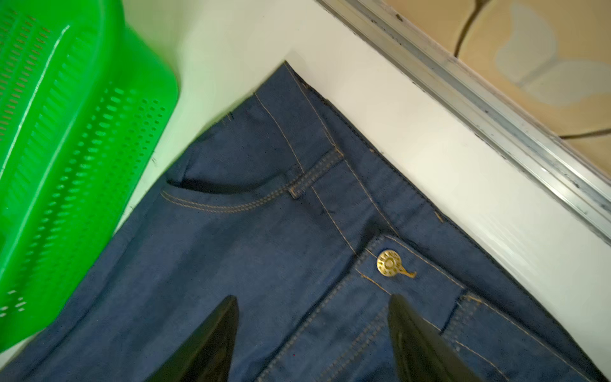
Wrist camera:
> To bring the trousers near (270, 219) to the brass button near (389, 259), should the robot move it toward the left or the right side of the image?
right
> Across the image, toward the brass button near (389, 259), which way does the green plastic basket near (90, 90) need to go? Left or right?
right
> Should the gripper be moved down or up in the picture so that it moves away from the green plastic basket near (90, 90)?
down
